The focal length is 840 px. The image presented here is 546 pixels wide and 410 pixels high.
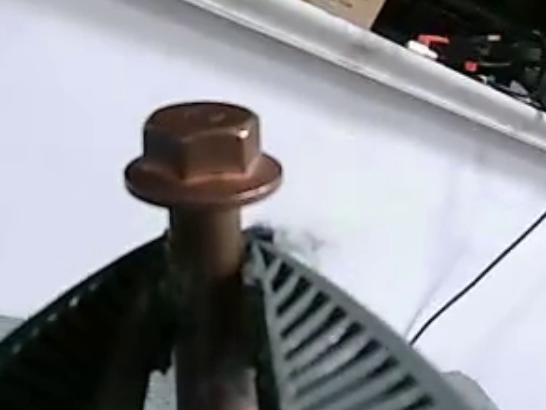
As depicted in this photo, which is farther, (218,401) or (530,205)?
(530,205)

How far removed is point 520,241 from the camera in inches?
32.24

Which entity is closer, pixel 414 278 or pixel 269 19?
pixel 269 19

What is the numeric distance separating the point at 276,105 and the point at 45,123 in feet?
0.56

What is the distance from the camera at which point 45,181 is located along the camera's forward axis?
0.52 meters

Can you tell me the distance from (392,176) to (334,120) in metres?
0.09

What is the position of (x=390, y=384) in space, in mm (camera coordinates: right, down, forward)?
(13, 20, 99)

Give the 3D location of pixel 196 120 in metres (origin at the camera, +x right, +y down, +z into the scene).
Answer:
(-0.011, -0.012, 0.120)

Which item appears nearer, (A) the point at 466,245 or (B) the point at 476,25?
(B) the point at 476,25

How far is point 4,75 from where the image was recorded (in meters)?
0.47

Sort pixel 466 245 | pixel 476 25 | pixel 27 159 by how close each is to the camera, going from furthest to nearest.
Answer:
pixel 466 245 > pixel 476 25 > pixel 27 159

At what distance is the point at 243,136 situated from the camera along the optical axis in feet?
0.39

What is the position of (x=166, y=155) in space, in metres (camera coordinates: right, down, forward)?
(-0.015, -0.007, 0.119)

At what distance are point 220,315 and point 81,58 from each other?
0.40 metres

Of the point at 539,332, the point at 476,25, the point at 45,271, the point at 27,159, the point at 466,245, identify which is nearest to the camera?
the point at 27,159

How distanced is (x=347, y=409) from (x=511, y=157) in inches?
27.64

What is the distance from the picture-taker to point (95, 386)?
0.10 m

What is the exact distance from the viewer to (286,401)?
3.81 inches

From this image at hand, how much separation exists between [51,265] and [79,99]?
0.12 m

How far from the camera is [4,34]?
46.3 cm

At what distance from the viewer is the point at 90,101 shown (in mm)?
512

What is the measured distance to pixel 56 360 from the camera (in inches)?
4.13

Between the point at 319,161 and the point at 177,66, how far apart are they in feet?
0.51
